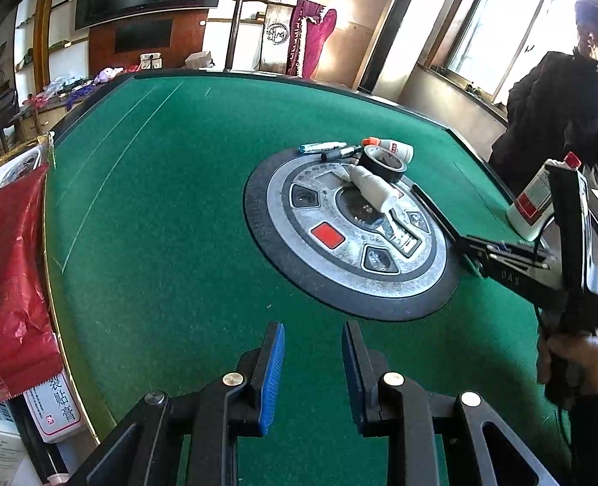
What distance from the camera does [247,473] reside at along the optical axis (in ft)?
0.310

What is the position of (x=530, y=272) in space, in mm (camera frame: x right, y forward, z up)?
(176, 140, -18)

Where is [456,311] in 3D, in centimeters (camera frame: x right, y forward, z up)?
(13.9, 19.5, -5.8)

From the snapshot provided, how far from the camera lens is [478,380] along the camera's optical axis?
6.07 inches

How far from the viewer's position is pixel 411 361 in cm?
15.8

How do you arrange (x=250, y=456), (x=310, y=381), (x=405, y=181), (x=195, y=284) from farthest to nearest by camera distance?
(x=405, y=181) > (x=195, y=284) > (x=310, y=381) > (x=250, y=456)

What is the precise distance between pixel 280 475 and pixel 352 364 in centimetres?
8.7

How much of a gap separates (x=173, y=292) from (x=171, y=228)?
0.056m

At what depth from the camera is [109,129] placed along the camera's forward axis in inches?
10.23

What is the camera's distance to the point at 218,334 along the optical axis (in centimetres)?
14.4

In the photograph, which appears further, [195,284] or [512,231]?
[512,231]

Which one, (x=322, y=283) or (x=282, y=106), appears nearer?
(x=322, y=283)

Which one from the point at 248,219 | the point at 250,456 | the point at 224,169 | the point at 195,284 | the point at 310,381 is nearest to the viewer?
the point at 250,456

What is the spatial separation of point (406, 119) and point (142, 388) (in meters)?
0.647

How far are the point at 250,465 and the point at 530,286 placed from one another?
0.221 meters

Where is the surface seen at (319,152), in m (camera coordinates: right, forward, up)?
(0.023, 0.297, 0.107)

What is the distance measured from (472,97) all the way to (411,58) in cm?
53.9

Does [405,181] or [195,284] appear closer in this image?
[195,284]

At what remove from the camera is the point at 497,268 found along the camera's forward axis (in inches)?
6.43

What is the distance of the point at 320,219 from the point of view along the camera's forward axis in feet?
0.738

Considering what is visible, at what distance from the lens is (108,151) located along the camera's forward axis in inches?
9.06

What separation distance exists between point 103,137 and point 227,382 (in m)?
0.343

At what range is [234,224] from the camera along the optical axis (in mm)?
201
